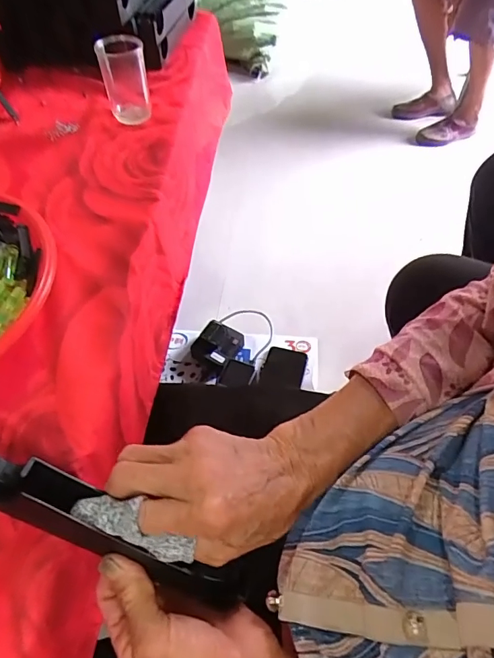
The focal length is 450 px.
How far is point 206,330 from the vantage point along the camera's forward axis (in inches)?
31.72

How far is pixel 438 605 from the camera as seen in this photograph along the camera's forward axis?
0.739 ft

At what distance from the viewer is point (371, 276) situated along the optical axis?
1906mm

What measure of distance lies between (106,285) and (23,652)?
25.9 cm

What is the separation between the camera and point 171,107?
570 mm

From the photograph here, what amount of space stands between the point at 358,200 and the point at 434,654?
1.678m

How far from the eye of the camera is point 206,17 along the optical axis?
70.4 cm

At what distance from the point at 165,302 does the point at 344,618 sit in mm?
353

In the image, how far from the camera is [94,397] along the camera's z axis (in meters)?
0.339

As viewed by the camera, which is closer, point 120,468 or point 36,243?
point 120,468

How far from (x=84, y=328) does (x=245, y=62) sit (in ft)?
5.286

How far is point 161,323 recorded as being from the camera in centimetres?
49.1

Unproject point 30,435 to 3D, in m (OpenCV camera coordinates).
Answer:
(-0.151, 0.075, 0.313)

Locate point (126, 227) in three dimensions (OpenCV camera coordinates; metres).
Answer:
(-0.116, -0.099, 0.433)

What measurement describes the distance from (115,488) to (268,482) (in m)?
0.093

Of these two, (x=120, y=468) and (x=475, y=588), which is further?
(x=120, y=468)

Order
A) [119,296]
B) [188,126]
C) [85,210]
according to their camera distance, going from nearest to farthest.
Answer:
[119,296]
[85,210]
[188,126]

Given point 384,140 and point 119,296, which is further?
point 384,140

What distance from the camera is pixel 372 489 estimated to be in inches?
11.13

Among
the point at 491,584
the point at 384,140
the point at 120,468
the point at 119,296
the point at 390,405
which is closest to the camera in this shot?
the point at 491,584

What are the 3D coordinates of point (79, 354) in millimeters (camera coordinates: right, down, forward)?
(-133, 20, 356)

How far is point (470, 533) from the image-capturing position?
21.7cm

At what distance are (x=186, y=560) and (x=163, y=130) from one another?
0.468 meters
